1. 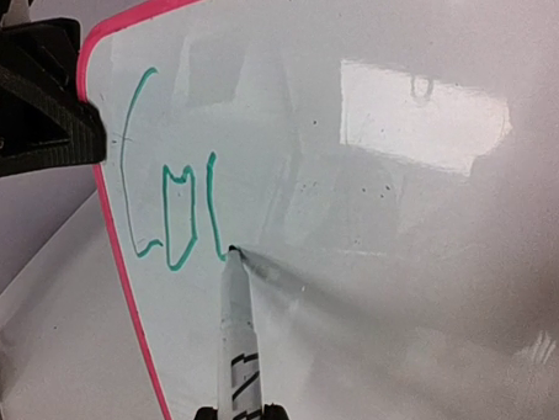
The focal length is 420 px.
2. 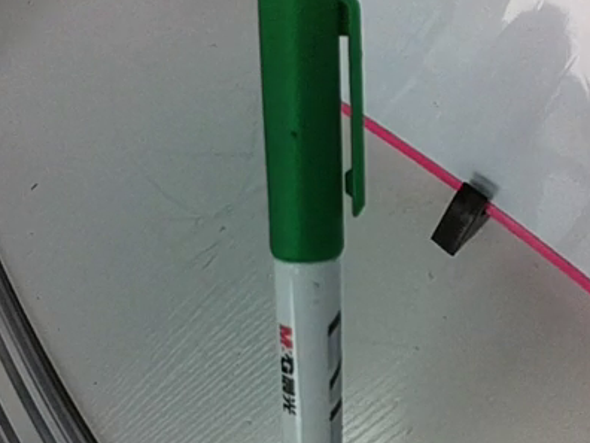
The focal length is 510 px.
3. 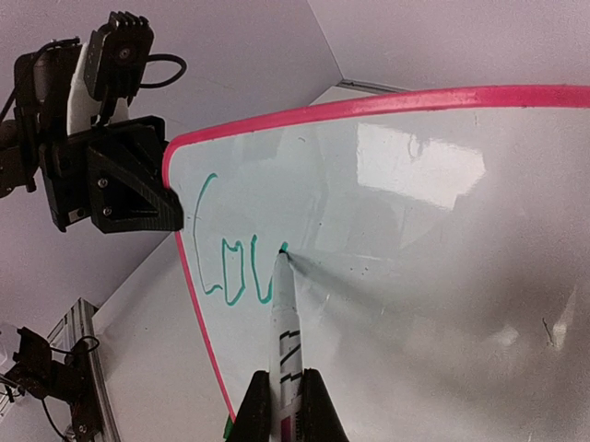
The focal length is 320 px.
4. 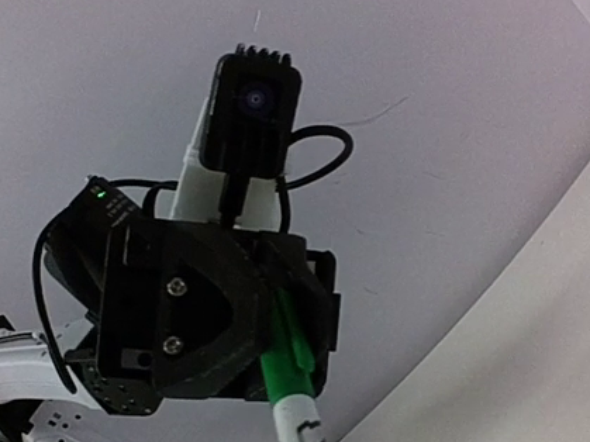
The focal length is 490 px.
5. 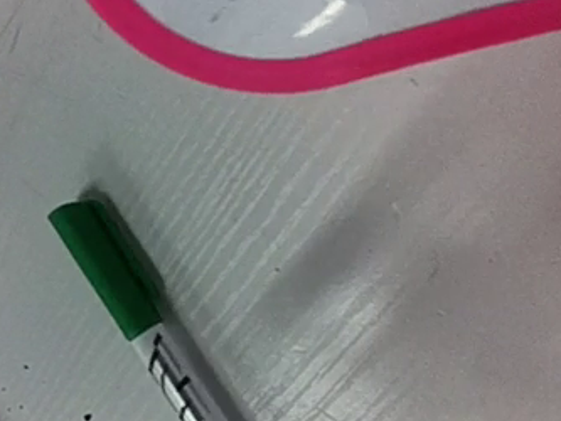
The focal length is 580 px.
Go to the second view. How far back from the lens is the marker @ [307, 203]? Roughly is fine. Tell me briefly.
Around 3 inches.
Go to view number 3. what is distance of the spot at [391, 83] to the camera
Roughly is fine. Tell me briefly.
Estimated at 22 inches.
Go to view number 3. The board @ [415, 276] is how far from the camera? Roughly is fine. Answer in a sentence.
It's about 4 inches away.
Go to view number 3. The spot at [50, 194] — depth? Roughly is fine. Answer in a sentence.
It's 7 inches away.
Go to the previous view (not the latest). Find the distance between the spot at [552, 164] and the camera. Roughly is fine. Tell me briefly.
25 inches or so.
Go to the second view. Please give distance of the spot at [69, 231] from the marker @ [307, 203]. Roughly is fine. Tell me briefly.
~11 inches
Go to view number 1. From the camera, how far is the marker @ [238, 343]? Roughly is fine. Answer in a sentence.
It's 4 inches away.
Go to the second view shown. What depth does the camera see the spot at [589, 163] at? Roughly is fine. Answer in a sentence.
The camera is 7 inches from the spot at [589, 163].
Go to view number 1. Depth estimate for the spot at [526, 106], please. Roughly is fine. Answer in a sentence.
The camera is 3 inches from the spot at [526, 106].
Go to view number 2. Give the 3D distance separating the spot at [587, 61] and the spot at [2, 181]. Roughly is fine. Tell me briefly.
approx 15 inches
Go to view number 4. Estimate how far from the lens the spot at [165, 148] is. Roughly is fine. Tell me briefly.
About 23 inches.
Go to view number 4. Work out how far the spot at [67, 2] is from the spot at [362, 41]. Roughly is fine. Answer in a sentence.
My estimate is 15 inches.
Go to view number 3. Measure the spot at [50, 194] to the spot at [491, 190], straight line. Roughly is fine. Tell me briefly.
approx 9 inches
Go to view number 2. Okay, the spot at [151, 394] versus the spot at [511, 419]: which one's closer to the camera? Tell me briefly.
Going with the spot at [511, 419].
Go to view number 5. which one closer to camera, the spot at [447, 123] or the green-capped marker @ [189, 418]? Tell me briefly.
The spot at [447, 123], by the look of it.
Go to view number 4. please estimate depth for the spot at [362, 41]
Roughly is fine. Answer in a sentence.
The camera is 23 inches from the spot at [362, 41].
